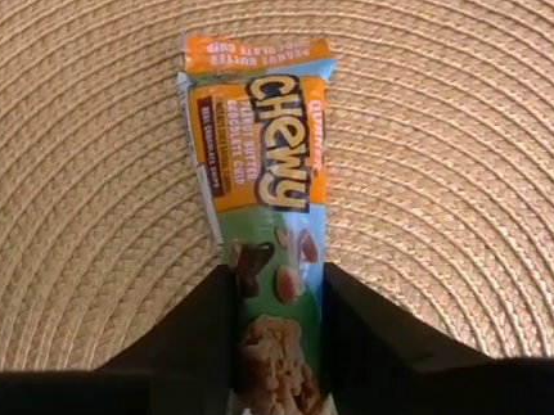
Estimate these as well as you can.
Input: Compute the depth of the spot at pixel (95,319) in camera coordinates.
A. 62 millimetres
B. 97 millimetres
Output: B.
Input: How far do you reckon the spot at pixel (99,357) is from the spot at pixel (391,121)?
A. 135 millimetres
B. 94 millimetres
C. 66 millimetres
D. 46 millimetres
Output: B.
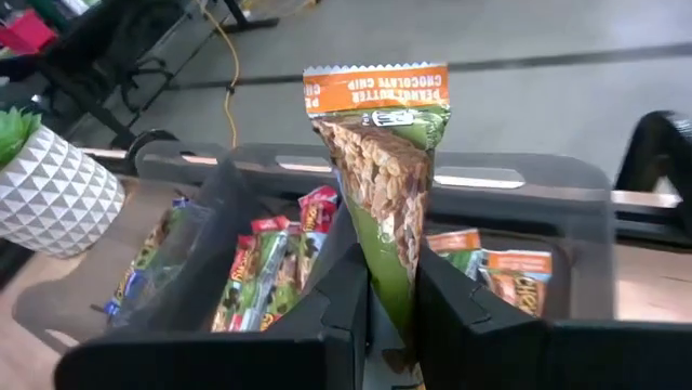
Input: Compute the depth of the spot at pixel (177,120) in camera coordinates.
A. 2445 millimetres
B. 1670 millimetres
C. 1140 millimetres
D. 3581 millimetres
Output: A.
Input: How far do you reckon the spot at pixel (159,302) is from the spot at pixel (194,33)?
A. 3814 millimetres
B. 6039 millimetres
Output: A.
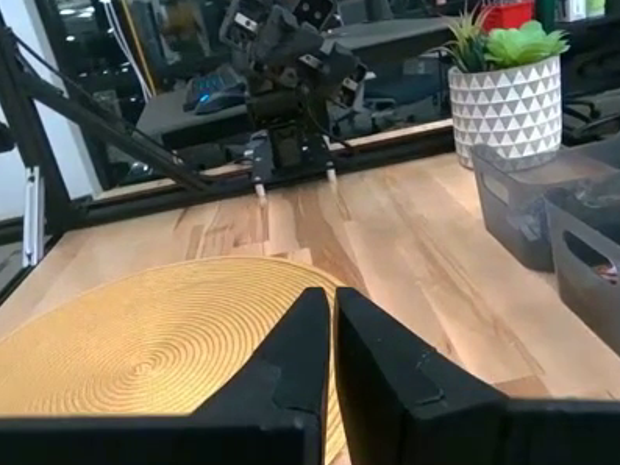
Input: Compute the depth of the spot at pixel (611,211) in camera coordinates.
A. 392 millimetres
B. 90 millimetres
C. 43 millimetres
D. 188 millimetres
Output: A.
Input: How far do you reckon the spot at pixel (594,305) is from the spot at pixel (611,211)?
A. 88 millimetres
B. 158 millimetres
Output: A.
